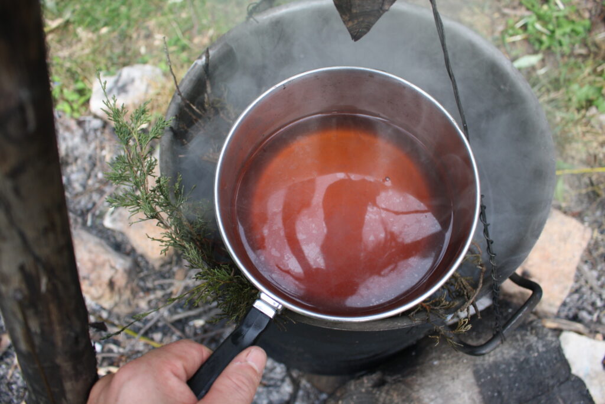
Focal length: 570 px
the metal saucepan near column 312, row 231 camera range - 0.453m
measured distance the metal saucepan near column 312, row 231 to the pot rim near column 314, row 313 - 0.091m
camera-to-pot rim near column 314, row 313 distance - 0.378m
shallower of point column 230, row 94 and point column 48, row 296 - point column 48, row 296
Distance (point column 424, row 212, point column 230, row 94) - 0.196m
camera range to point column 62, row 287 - 0.328m
